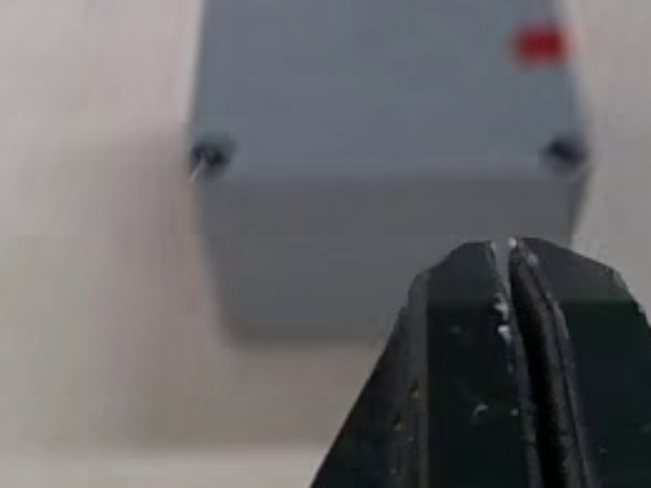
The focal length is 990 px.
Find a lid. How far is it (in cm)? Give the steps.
Position in the image: (376, 43)
Endpoints: (201, 43), (567, 43)
Apparent size = 567 − 201 = 366 px
Actual size ≈ 7.0 cm
Depth = focal length × actual size / apparent size = 990 × 7.0 / 366 = 18.9 cm
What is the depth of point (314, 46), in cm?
18.9
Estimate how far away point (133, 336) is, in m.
0.205
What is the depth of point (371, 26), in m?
0.193
